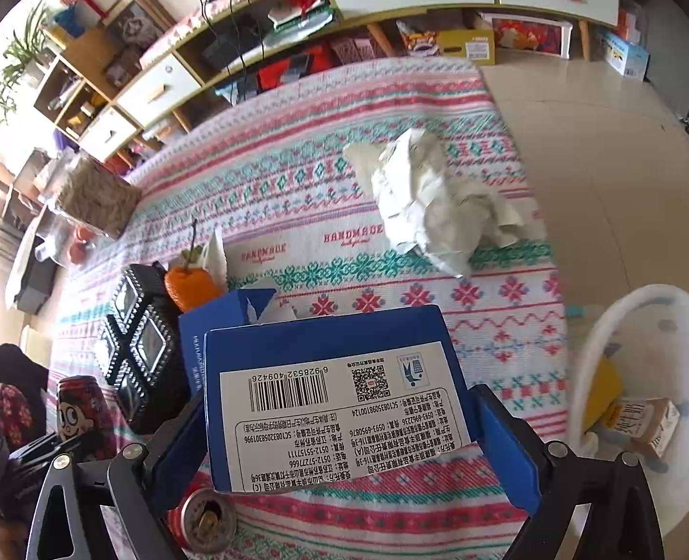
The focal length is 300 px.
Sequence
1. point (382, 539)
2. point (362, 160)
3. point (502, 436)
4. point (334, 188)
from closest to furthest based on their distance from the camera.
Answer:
point (502, 436), point (382, 539), point (362, 160), point (334, 188)

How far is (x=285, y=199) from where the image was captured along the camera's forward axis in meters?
0.229

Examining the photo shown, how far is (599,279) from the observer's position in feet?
1.272

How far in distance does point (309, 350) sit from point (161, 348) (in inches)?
5.15

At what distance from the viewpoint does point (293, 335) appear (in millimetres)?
97

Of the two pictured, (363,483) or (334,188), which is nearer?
(363,483)

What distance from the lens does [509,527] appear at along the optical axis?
9.8 centimetres

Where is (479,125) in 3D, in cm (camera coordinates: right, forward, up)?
(11.0, 20.3, 13.0)

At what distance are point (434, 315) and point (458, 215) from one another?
0.057 metres

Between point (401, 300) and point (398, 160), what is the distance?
0.076m

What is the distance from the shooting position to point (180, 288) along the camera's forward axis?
17.6 cm

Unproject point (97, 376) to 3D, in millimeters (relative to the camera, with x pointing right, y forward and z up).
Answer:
(-292, 245, -105)

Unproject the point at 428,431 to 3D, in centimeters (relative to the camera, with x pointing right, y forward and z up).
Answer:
(2.7, 8.4, -4.9)

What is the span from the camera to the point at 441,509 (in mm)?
115

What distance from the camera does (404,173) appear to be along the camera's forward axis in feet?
0.454

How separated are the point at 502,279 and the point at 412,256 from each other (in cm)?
5.6

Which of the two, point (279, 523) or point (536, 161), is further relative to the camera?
point (536, 161)

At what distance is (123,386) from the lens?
17.4 centimetres

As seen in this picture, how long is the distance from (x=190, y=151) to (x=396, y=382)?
386 mm

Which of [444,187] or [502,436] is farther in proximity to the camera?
[444,187]

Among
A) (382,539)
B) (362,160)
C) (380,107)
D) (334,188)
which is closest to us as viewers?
(382,539)

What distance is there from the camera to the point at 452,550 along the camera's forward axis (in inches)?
4.01

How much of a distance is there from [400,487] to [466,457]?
38 millimetres
